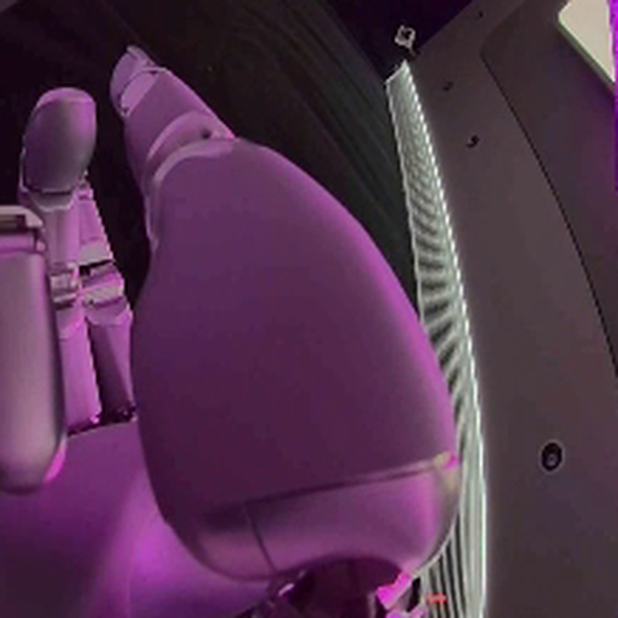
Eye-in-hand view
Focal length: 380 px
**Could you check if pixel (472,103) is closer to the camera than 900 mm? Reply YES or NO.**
NO

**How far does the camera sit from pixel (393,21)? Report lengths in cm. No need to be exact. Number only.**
253

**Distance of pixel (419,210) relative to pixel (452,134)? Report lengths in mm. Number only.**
471

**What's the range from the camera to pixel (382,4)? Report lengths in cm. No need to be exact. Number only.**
245

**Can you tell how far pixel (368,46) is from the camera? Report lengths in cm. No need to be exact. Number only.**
259

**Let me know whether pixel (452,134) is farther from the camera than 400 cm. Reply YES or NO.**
NO

